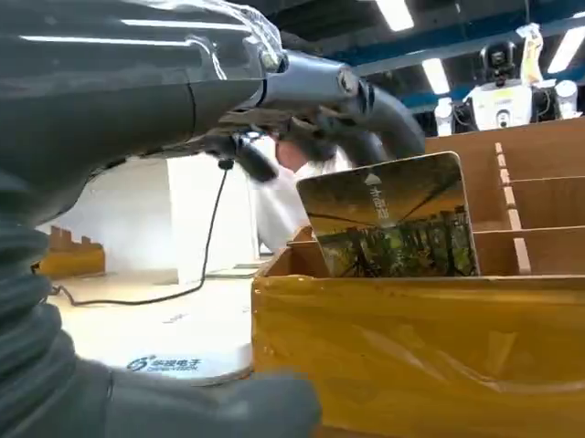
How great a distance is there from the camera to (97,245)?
95.7cm

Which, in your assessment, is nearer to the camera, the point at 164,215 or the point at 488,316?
the point at 488,316

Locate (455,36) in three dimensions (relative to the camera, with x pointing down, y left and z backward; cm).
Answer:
(-163.1, -145.8, -338.7)

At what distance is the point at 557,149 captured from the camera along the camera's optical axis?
234 mm

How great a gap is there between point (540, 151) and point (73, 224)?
1.029 metres

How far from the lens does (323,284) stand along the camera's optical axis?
0.146 meters

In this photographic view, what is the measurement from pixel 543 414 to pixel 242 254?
0.643 meters

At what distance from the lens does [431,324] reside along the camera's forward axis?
0.128 metres

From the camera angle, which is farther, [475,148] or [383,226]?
[475,148]

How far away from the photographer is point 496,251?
0.148m

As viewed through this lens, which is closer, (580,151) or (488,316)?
(488,316)

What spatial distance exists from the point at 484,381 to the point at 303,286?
2.73 inches

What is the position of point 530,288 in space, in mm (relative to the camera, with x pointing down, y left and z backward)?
(22, -74, -115)

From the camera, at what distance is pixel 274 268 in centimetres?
17.1

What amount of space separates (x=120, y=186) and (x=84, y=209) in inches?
5.16

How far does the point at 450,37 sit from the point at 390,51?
54.0 cm

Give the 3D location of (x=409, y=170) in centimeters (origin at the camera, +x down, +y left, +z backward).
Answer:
(-1.4, -3.4, -11.2)

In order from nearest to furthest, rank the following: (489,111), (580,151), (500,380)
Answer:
(500,380) → (580,151) → (489,111)

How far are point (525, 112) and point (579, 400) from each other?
1.957 meters

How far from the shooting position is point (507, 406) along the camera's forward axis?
0.117 m

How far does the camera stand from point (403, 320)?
0.436 ft

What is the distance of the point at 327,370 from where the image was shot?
0.147 m

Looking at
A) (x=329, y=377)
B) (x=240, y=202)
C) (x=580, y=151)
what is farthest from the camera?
(x=240, y=202)
